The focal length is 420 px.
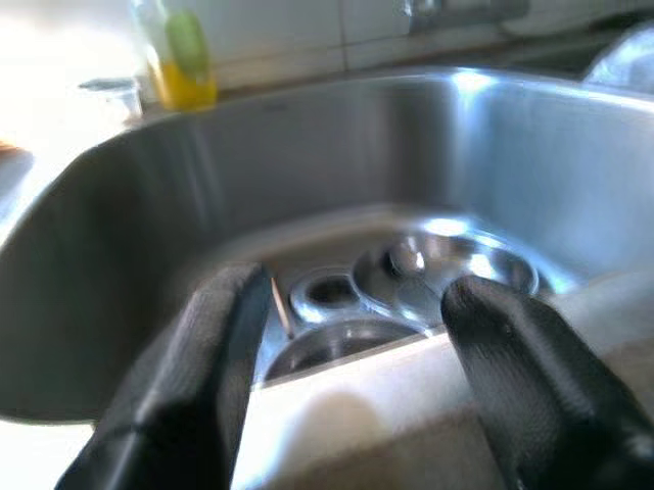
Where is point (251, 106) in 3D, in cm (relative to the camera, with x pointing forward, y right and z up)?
(50.8, -10.2, 16.7)

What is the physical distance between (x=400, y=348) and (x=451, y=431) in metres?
0.028

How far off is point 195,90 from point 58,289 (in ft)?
0.970

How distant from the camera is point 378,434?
9.5 centimetres

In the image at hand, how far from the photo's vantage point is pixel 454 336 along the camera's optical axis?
0.097 meters

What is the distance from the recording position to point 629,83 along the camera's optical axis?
340mm

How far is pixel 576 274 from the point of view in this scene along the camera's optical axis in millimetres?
404

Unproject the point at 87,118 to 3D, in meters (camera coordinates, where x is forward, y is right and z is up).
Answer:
(0.456, -0.273, 0.138)

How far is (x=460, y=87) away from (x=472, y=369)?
0.461 metres

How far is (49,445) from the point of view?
10.2 cm

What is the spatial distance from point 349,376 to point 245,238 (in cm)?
45.8

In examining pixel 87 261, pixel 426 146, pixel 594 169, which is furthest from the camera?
pixel 426 146

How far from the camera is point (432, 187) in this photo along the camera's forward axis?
546 millimetres

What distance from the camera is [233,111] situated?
501 mm

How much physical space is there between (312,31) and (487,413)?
565 millimetres

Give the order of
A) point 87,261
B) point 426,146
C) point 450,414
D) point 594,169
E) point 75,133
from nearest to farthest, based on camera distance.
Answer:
point 450,414
point 87,261
point 594,169
point 75,133
point 426,146

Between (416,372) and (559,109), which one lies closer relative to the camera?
(416,372)

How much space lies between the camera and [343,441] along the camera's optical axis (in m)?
0.094

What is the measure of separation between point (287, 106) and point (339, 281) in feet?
0.743

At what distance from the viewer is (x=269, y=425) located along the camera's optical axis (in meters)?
0.099

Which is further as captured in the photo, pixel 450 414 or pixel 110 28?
pixel 110 28

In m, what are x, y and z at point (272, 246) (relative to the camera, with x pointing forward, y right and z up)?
(0.557, -0.084, -0.003)

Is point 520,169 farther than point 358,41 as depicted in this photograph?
No
